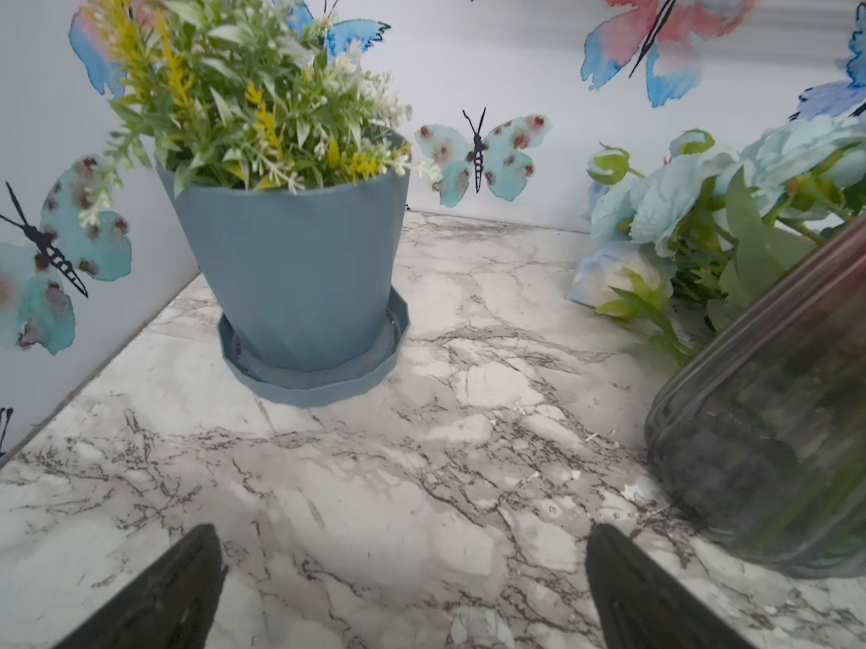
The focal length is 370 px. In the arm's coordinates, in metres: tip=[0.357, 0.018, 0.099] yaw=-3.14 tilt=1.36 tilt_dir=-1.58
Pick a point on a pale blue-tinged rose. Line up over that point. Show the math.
Pale blue-tinged rose: pixel (603, 275)
Spot straight below the gripper: (384, 646)
Offset right in the picture: about 0.167 m
Offset up in the picture: about 0.214 m
Picture right, in the arm's axes = (cos(yaw), sin(yaw)) = (cos(-3.14), sin(-3.14)) = (-1.000, -0.002)
Picture up, in the arm's axes = (-sin(yaw), cos(yaw)) = (0.002, -1.000)
Move = offset right * picture right + offset up * picture up = 0.167 * (-1.000, -0.002) + 0.214 * (0.002, -1.000) = (-0.167, -0.214) m
Target = tip + move = (0.357, 0.018) + (-0.167, -0.214) = (0.190, -0.196) m
Distance to move = sqrt((-0.167)^2 + (-0.214)^2) = 0.271 m
Lined up to begin with (within 0.02 m)? 0.271 >= 0.02, so no
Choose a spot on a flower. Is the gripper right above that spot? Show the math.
Flower: pixel (610, 162)
Spot straight below the gripper: (384, 646)
Offset right in the picture: about 0.179 m
Offset up in the picture: about 0.284 m
Picture right, in the arm's axes = (cos(yaw), sin(yaw)) = (cos(-3.14), sin(-3.14)) = (-1.000, -0.002)
Picture up, in the arm's axes = (-sin(yaw), cos(yaw)) = (0.002, -1.000)
Move = offset right * picture right + offset up * picture up = 0.179 * (-1.000, -0.002) + 0.284 * (0.002, -1.000) = (-0.178, -0.284) m
Target = tip + move = (0.357, 0.018) + (-0.178, -0.284) = (0.179, -0.266) m
Distance to move = sqrt((-0.178)^2 + (-0.284)^2) = 0.335 m
Lined up (within 0.02 m)? 0.335 >= 0.02, so no
